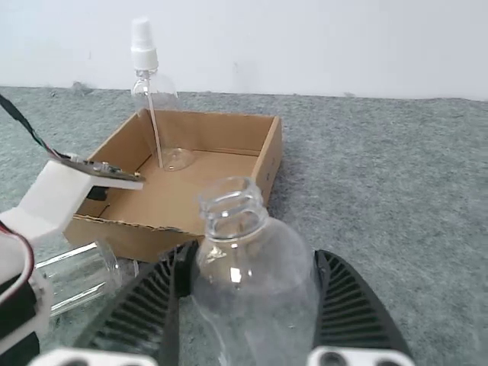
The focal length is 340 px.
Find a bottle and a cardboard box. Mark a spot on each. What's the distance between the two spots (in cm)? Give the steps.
Bottle: pixel (155, 94), depth: about 33.3 cm
Cardboard box: pixel (232, 149), depth: about 38.7 cm
Gap in the image plane: about 8.6 cm
Depth gap = 38.7 - 33.3 = 5.4 cm
Distance = sqrt(gap in the image plane^2 + depth gap^2) = sqrt(8.6^2 + 5.4^2) = 10.2 cm
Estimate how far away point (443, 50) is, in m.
0.402
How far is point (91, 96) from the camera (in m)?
0.528
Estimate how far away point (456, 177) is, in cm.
32.7
